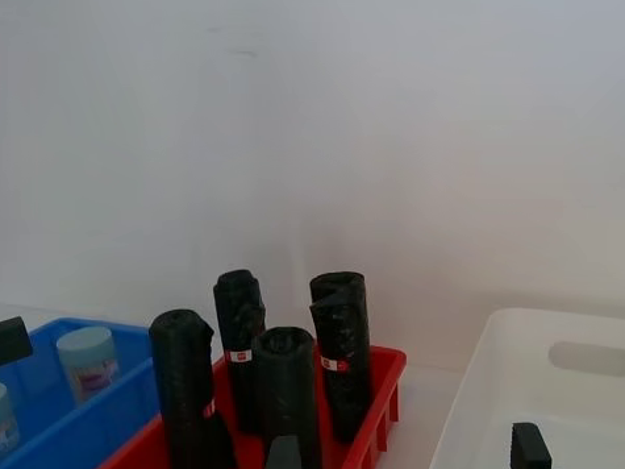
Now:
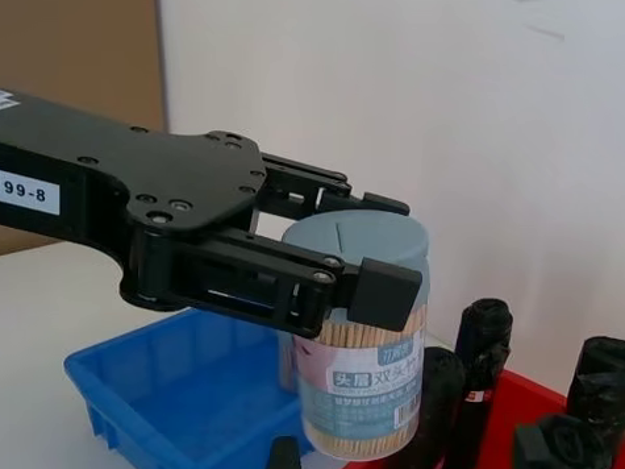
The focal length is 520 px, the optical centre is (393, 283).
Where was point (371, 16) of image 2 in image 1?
[93, 62]
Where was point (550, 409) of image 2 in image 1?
hidden
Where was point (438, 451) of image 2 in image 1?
[202, 394]
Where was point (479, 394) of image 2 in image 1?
[248, 353]
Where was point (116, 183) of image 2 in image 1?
moved
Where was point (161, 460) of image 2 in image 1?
out of view
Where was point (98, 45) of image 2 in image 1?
out of view
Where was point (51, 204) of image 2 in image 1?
out of view
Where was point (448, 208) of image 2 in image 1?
[211, 217]
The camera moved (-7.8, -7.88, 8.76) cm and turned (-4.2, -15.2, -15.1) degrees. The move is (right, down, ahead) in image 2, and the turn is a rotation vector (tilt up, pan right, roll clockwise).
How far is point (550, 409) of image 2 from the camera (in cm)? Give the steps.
Match in image 1: hidden, so can't triangulate
Estimated depth ≈ 46.0 cm
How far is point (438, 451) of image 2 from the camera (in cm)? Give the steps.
Match in image 1: (202, 394)
Lens distortion: small
Without the rotation = (202, 394) rotated by (4.2, 15.2, 15.1) degrees = (332, 317)
Disparity in y = 317 − 451 = -134 px
Pixels from centre = 317 − 283 = 34 px
Depth = (focal length × move down − pixels from centre × move ahead) ÷ disparity = (520 × (-7.88) − 34 × 8.76) ÷ (-134) = (-4097.6 − 297.84) ÷ (-134) = -4395.44 ÷ (-134) = 32.8 cm
